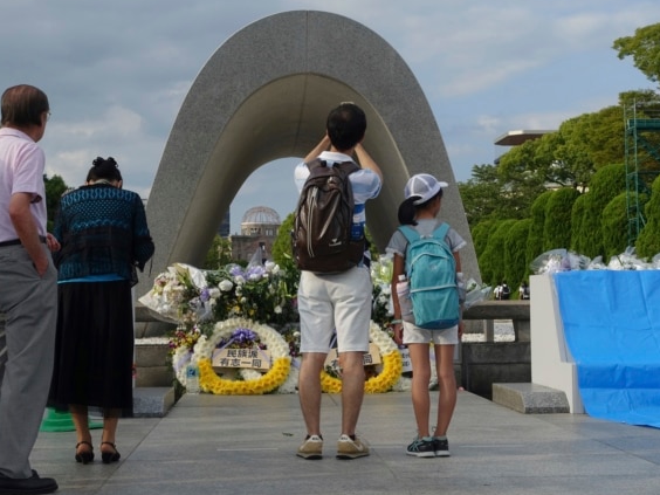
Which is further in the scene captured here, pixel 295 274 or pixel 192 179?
pixel 192 179

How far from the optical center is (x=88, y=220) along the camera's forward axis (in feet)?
18.2

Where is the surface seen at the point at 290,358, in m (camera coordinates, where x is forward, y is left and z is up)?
(9.39, 0.35, -1.01)

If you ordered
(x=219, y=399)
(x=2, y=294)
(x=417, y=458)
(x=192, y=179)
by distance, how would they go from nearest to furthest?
(x=2, y=294) → (x=417, y=458) → (x=219, y=399) → (x=192, y=179)

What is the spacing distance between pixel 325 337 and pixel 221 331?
4.03 meters

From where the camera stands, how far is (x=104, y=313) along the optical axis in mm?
5519

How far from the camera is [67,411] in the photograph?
5615mm

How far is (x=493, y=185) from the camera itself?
6515 centimetres

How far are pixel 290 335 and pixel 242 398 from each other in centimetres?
87

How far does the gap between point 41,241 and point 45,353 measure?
0.50m

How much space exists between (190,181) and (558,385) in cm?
538

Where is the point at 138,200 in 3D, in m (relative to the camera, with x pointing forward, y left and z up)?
(5.65, 1.04, 0.26)

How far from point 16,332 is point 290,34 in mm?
8299

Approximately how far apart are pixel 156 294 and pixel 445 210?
3.94 metres

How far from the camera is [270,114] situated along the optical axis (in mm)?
14766

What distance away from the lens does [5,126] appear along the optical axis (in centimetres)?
468

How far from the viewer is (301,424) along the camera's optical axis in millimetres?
7153

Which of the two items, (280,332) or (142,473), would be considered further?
(280,332)

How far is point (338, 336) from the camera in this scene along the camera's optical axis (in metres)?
5.48

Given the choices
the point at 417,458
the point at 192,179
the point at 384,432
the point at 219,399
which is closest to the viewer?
the point at 417,458

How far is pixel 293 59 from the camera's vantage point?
1223 cm

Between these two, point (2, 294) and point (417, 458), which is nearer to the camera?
point (2, 294)

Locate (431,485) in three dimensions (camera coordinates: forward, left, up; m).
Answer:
(4.62, -0.45, -1.05)
